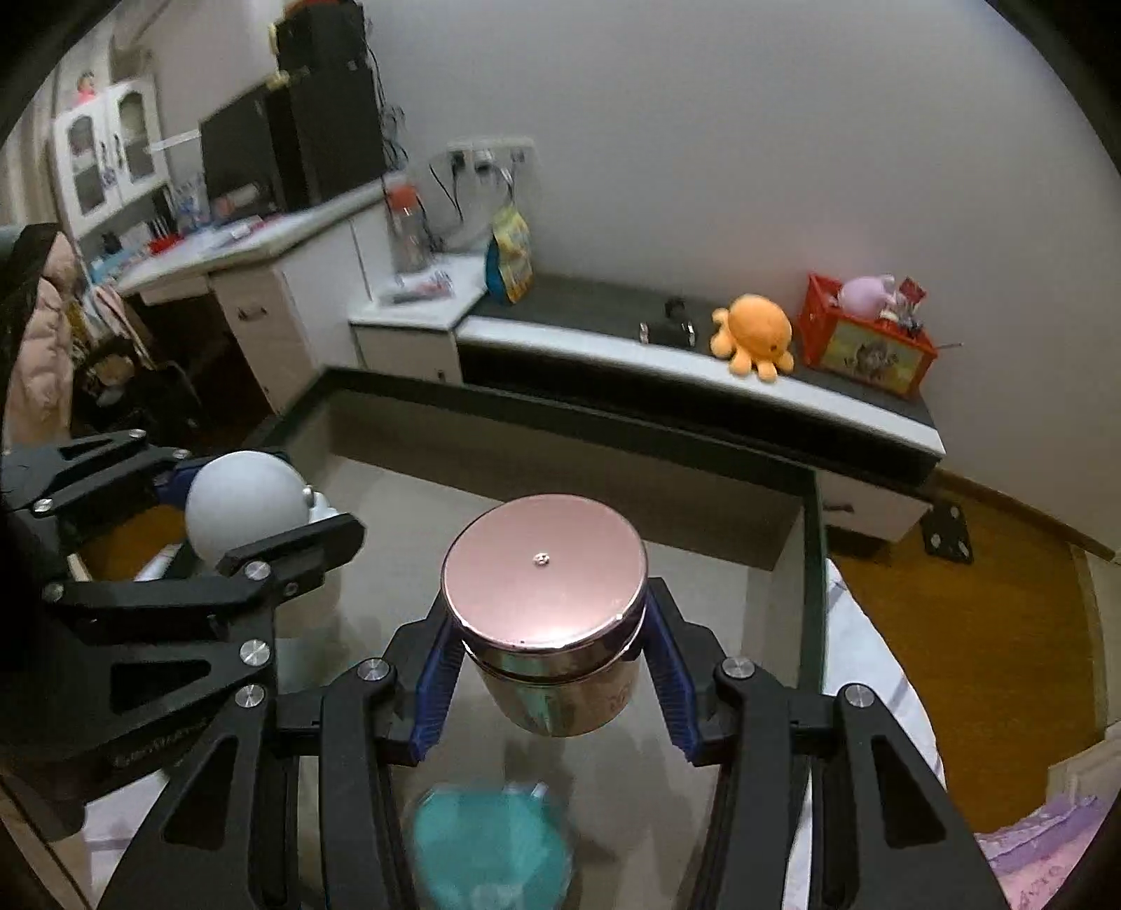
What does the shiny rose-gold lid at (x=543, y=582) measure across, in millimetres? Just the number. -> 41
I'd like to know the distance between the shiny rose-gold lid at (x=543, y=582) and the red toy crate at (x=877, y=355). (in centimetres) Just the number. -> 102
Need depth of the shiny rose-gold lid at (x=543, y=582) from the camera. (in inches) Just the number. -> 3
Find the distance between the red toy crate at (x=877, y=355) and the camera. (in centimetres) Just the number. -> 74
